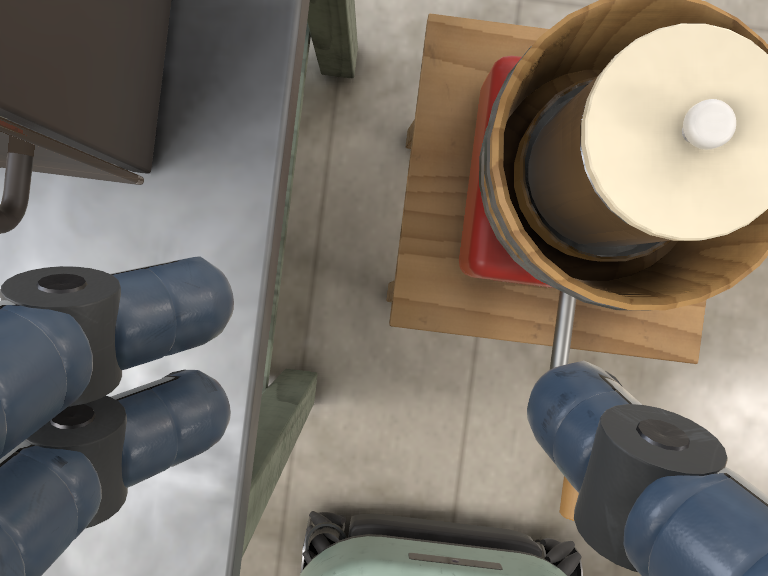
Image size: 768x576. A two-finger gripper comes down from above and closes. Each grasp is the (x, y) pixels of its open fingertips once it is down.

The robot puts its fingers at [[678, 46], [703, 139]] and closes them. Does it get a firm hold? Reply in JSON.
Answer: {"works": false, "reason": "finger_hits_object"}

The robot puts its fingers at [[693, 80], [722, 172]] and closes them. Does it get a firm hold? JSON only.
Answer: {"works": true}

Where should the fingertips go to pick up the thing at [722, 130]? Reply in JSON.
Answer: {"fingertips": [[680, 92], [713, 168]]}

